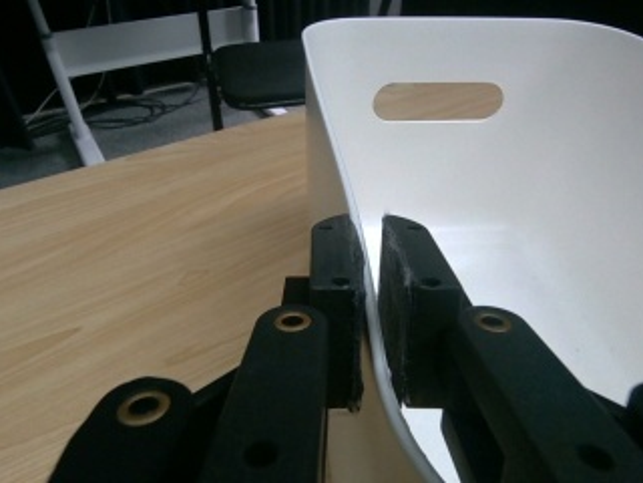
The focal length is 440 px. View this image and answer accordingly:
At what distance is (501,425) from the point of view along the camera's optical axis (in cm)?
5.7

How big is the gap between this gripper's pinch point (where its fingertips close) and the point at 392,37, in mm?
189

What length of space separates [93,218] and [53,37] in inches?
58.12

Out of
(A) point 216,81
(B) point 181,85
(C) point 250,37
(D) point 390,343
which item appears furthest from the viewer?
(B) point 181,85

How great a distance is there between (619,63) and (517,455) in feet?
0.92

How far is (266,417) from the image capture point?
2.12 inches

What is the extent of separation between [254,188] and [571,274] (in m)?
0.25

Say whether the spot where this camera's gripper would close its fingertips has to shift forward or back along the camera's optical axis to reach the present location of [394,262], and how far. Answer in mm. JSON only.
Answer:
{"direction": "back", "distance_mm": 25}

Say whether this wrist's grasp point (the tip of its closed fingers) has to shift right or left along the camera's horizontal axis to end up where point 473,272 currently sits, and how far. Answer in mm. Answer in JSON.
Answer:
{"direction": "right", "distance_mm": 91}

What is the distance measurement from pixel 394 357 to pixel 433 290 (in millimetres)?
19

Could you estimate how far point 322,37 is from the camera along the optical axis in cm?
24.7

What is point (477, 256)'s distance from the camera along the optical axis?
299mm

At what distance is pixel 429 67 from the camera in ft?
0.87

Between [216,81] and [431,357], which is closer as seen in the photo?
[431,357]

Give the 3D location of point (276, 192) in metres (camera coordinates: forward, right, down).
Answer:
(0.374, -0.038, -0.042)

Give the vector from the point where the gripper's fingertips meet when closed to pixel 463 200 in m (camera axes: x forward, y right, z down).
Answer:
(0.198, 0.091, -0.037)

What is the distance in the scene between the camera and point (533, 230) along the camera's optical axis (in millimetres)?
306

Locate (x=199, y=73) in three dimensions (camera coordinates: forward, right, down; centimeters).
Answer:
(212.5, -59.1, -81.6)

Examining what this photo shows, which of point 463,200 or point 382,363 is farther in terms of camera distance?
point 463,200

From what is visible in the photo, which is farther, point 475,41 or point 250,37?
point 250,37

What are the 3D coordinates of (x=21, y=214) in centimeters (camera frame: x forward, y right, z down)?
(34.8, -23.9, -2.2)

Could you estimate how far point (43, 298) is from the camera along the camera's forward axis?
0.28 meters

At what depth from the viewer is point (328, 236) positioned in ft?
0.32

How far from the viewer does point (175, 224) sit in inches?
13.33

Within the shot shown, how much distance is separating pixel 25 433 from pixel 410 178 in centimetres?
26.2

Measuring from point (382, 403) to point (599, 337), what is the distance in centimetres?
22.9

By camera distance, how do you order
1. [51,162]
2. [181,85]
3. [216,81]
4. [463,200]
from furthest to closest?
[181,85], [51,162], [216,81], [463,200]
